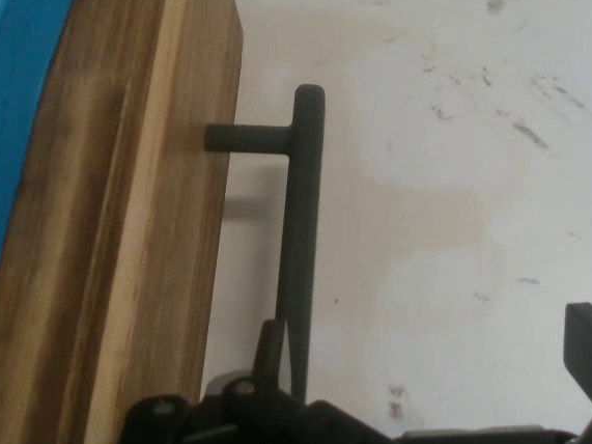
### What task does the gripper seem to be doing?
It seems to be reaching for or gripping the handle on the wooden piece, perhaps to pull it open.

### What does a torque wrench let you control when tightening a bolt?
How much turning force is applied

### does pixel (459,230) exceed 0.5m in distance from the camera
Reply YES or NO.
NO

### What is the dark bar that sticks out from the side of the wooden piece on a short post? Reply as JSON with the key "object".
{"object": "handle"}

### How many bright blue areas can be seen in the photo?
Just one

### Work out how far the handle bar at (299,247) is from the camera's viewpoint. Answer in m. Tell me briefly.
The z-distance from the camera to the handle bar at (299,247) is 0.282m.

